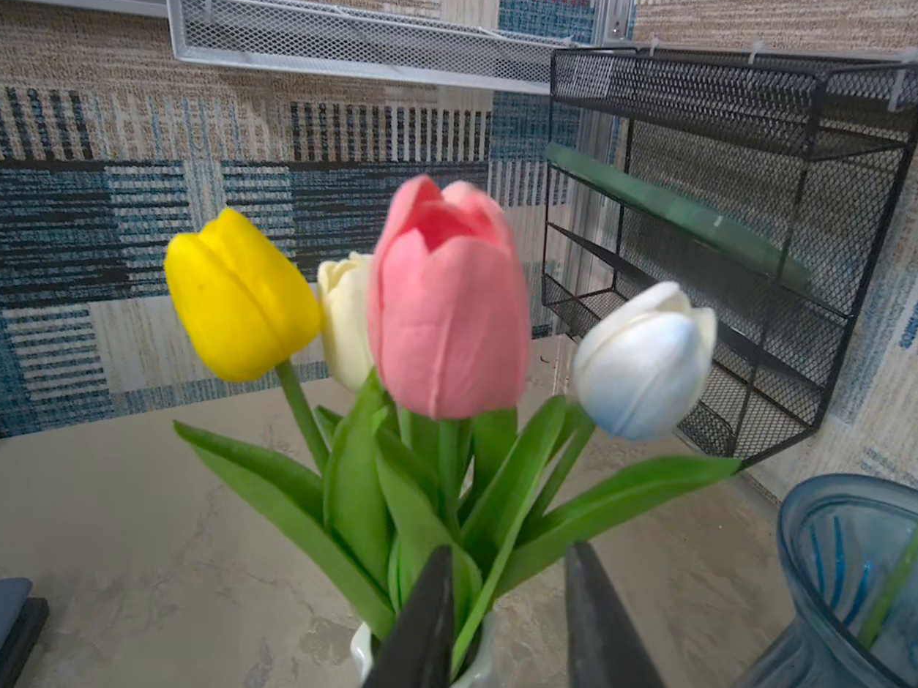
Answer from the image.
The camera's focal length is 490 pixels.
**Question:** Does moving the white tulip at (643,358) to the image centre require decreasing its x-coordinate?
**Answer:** yes

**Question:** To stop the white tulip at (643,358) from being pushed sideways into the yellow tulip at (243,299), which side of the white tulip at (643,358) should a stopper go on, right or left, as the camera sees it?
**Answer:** left

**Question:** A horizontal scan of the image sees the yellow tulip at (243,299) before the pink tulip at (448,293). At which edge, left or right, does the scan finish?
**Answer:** right

